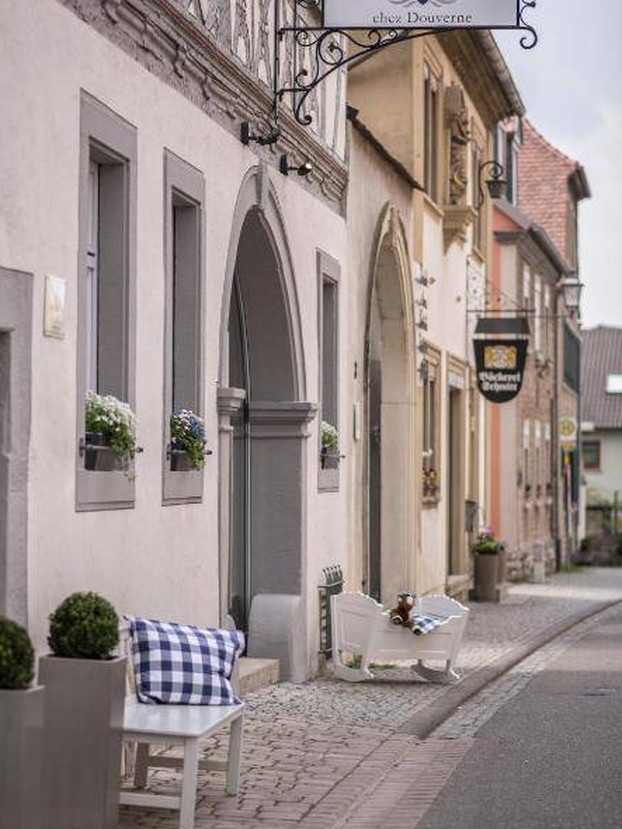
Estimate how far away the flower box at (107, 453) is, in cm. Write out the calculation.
Endpoints: (84, 453), (129, 453)
Real size ≈ 24.2 cm
Size in pixels = 129 - 84 = 45 px
Focal length ≈ 1870 px
Depth = focal length × real size / size in pixels = 1870 × 24.2 / 45 = 1005.6 cm
